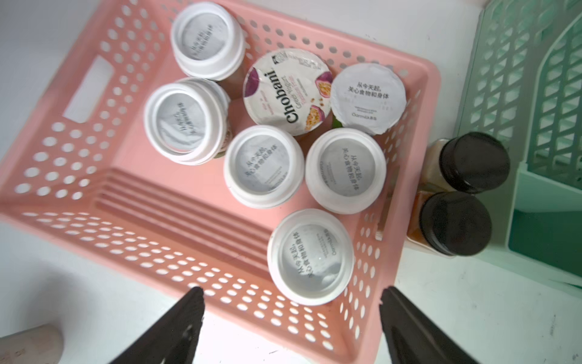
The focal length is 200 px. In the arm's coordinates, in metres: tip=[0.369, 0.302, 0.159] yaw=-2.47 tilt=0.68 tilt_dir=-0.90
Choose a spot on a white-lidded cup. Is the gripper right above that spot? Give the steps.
White-lidded cup: pixel (310, 257)
Spot straight below the gripper: (292, 269)
Error right in the picture ≈ 0.015 m
Error up in the picture ≈ 0.009 m
Picture right, in the arm's axes = (cos(yaw), sin(yaw)) = (cos(-2.47), sin(-2.47)) = (-0.783, -0.622)
Picture up, in the arm's axes = (-sin(yaw), cos(yaw)) = (0.622, -0.783)
Move = error right × picture right + error up × picture up = 0.015 × (-0.783, -0.622) + 0.009 × (0.622, -0.783) = (-0.006, -0.016) m
Target = tip + move = (0.369, 0.302) + (-0.006, -0.016) = (0.363, 0.286) m
Distance to move = √((-0.006)² + (-0.016)²) = 0.017 m
Lined up (within 0.02 m)? 0.017 < 0.02, so yes
